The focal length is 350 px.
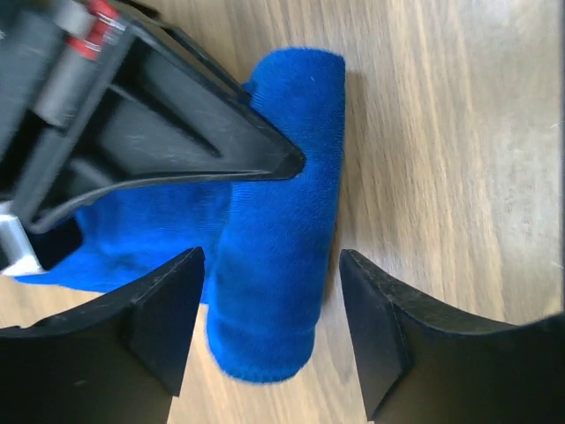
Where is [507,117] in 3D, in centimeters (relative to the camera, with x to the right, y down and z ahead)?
(9.5, -4.3, 14.7)

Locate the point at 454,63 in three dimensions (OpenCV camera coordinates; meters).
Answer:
(0.073, -0.066, 0.148)

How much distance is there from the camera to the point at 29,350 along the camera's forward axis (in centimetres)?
4.9

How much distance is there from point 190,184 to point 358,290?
131 millimetres

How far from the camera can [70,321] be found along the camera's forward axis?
0.072m

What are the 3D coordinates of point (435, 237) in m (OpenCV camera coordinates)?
(0.074, 0.010, 0.170)

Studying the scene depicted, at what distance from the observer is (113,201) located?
0.224 m

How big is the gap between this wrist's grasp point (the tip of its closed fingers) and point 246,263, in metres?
0.020

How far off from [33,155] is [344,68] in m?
0.136

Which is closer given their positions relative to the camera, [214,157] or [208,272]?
[214,157]

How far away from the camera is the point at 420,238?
0.566ft

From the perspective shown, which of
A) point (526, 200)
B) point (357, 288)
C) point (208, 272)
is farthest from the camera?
point (208, 272)

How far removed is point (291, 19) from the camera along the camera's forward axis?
166 mm

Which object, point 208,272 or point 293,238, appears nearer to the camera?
point 293,238

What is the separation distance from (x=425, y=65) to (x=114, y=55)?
0.127 m

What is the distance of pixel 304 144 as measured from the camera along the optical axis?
151mm

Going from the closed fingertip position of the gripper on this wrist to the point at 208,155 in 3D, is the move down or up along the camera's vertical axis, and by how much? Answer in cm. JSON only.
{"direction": "up", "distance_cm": 4.4}

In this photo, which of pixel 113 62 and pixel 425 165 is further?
pixel 425 165

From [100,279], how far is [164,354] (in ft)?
0.561

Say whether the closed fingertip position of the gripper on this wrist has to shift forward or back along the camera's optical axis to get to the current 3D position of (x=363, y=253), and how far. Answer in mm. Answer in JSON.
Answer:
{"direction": "forward", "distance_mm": 35}

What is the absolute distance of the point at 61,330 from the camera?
0.210ft

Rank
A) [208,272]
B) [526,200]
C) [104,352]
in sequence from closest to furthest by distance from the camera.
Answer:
[104,352], [526,200], [208,272]

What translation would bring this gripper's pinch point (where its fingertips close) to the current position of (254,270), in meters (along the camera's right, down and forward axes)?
(-0.009, 0.009, 0.014)

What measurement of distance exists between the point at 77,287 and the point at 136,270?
5.9 cm

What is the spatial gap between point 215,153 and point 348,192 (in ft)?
0.230

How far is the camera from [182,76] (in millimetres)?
138

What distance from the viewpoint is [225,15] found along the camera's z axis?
17.6cm
